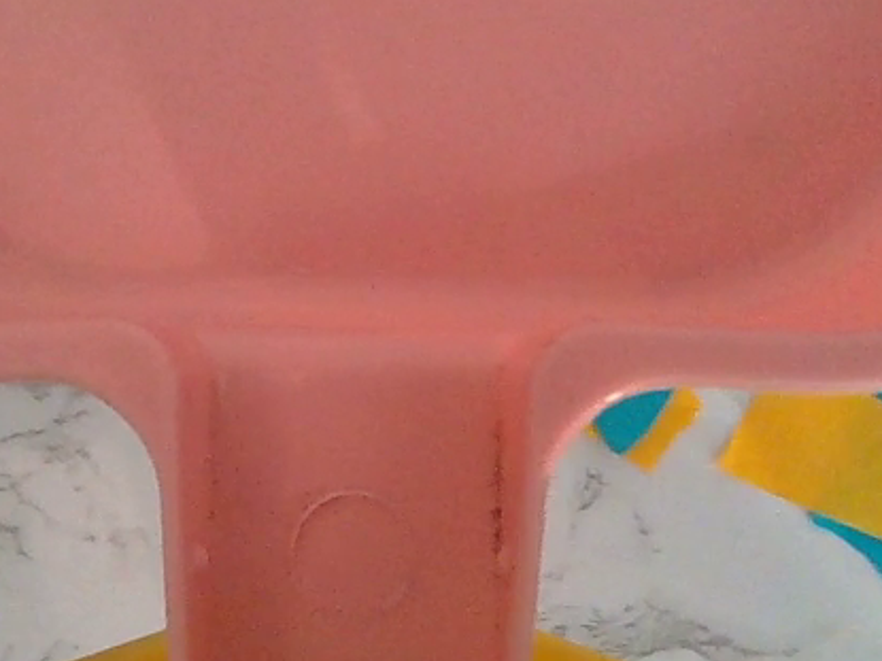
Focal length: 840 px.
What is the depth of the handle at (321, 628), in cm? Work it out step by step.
Real size ≈ 2.5 cm
Endpoints: (171, 628), (532, 628)
Size in pixels = 532 - 171 = 361 px
Distance = focal length · real size / size in pixels = 840 · 2.5 / 361 = 5.8 cm
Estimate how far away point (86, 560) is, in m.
0.26
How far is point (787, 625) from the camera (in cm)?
25.3
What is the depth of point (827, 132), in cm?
8.3
